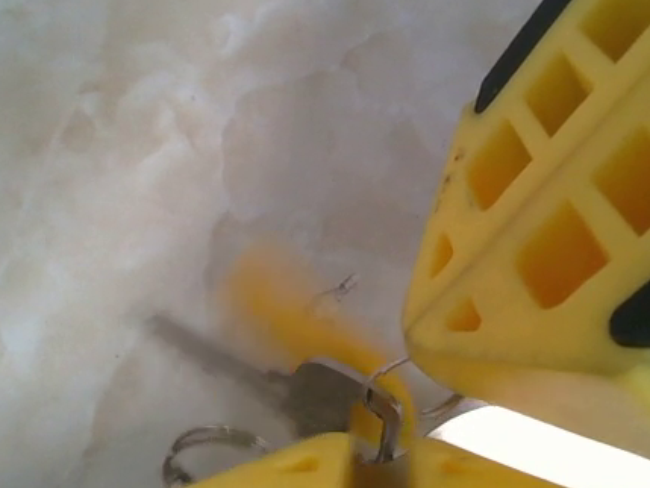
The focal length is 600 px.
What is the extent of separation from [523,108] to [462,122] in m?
0.013

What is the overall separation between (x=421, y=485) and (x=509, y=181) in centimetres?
4.2

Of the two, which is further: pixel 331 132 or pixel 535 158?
pixel 331 132

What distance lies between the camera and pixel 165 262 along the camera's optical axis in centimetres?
13.2

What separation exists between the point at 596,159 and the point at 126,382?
0.098 m

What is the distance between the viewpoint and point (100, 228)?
13.2 cm

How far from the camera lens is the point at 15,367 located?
119mm

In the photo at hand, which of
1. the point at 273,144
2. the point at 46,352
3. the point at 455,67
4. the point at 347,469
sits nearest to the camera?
the point at 347,469

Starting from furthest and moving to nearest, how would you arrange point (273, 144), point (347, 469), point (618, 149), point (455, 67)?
point (455, 67)
point (273, 144)
point (347, 469)
point (618, 149)

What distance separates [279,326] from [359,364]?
2.0 centimetres

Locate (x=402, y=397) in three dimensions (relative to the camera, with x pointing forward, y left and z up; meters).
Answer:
(0.130, -0.017, -0.034)

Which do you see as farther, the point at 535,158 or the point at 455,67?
the point at 455,67

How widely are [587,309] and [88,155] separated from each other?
11.5 centimetres

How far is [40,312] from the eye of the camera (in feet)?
0.405

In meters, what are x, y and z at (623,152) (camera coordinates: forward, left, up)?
(0.060, -0.031, 0.010)

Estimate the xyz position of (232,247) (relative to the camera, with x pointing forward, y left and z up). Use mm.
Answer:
(136, 20, -1)

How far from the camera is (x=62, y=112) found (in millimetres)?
139

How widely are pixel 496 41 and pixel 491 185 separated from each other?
11.0 centimetres

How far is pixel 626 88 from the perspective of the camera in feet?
0.202

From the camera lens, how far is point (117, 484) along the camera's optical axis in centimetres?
11.6

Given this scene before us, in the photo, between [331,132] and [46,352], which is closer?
[46,352]

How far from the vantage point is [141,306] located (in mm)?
128

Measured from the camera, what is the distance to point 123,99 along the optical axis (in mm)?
143
